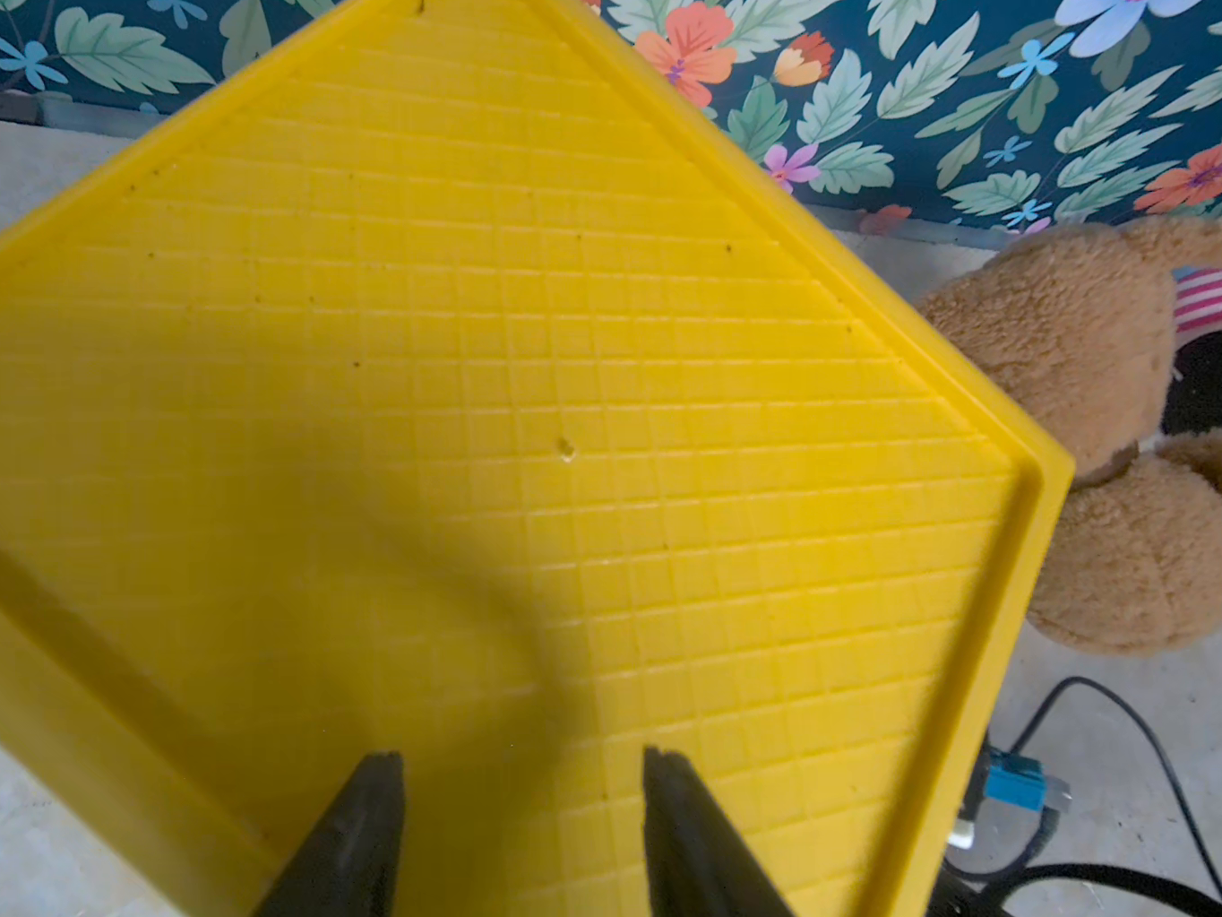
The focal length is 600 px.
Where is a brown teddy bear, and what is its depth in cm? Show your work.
Position in the image: (1058, 318)
Edge pixels: (1078, 226), (1128, 654)
Apparent size = √((1128 - 1078)² + (654 - 226)²) = 431 px
Physical size ≈ 22.8 cm
Distance = focal length · physical size / apparent size = 600 · 22.8 / 431 = 31.7 cm
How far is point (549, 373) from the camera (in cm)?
12.9
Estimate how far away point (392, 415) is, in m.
0.119
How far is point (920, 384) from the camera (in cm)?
15.2
